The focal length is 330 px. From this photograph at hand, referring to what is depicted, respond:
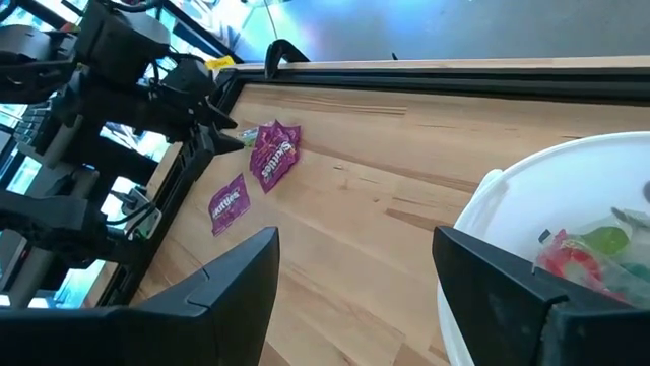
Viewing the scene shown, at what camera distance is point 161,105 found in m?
0.389

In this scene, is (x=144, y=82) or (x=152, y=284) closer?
(x=144, y=82)

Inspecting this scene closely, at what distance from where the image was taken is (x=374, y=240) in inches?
12.96

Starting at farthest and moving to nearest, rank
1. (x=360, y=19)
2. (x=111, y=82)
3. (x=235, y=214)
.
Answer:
(x=360, y=19)
(x=235, y=214)
(x=111, y=82)

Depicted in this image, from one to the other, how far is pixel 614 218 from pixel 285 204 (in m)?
0.326

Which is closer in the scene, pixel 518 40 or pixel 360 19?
pixel 518 40

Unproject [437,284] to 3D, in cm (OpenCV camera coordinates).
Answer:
(8.9, 8.5, 27.6)

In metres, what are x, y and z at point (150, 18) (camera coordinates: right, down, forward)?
(-0.194, -0.177, 0.350)

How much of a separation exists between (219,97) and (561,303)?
65.5cm

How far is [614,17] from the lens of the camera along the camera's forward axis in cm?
112.0

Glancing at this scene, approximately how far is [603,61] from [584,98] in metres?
0.030

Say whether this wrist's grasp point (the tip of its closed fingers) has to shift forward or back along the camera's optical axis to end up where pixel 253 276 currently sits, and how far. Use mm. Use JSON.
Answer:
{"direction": "back", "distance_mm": 30}

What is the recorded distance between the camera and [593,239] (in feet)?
0.630

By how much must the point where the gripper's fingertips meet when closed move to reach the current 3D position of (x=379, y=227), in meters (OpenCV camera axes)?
(0.038, 0.026, 0.222)

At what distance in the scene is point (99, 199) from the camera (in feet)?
2.612

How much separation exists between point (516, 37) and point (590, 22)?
237 millimetres

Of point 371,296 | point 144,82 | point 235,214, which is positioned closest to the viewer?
point 371,296

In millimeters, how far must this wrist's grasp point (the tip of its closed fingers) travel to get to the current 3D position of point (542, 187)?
115

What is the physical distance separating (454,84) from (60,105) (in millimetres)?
419

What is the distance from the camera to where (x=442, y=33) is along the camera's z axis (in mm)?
1568

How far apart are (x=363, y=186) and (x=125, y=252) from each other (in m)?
0.442

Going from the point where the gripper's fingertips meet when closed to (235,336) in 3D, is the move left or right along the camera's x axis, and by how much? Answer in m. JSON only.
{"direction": "left", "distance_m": 0.031}

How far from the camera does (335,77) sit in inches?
17.75

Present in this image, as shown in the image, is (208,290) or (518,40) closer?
(208,290)

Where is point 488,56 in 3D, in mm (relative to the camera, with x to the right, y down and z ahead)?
(655, -530, 1367)

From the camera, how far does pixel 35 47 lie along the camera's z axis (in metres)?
0.318

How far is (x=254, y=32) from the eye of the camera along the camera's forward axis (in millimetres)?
2794
